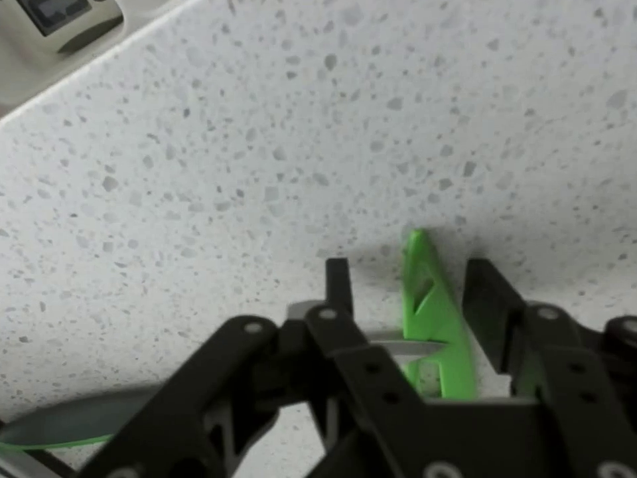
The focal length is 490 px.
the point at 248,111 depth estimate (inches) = 6
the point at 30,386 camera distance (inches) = 8
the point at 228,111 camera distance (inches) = 6
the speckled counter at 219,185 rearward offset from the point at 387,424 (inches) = 3
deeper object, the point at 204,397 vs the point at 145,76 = point at 145,76
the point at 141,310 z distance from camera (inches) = 7
